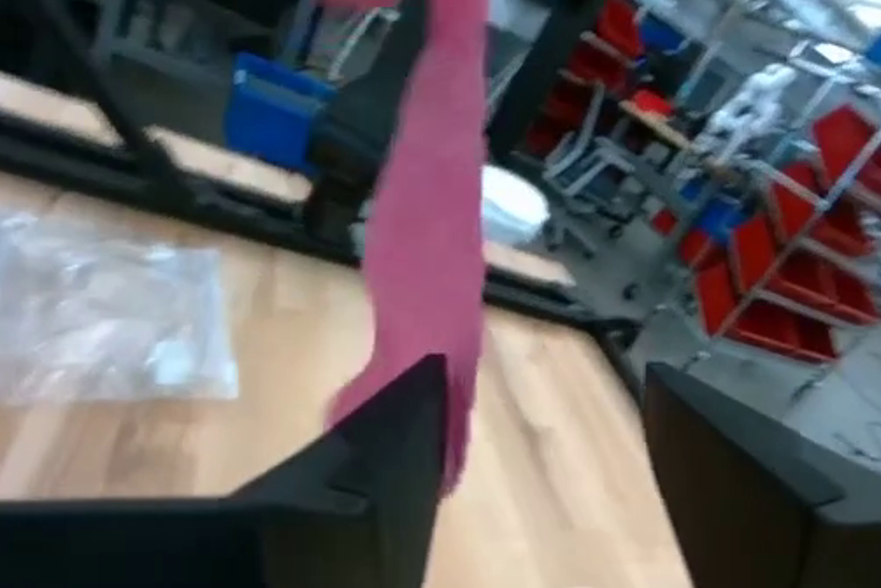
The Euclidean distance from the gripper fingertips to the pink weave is 4 centimeters.
